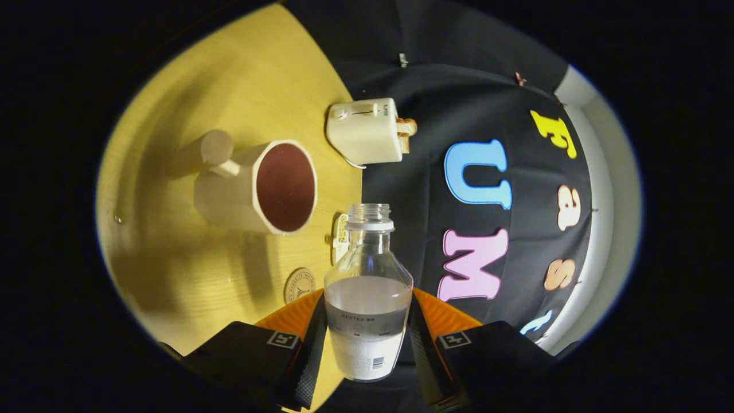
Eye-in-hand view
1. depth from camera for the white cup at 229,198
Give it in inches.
3.6
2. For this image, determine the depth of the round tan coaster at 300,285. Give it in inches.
9.8
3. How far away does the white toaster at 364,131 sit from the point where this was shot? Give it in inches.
14.6
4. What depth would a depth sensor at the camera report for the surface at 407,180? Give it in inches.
28.7
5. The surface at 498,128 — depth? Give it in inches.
25.6
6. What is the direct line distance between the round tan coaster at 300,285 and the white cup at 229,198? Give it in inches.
8.2
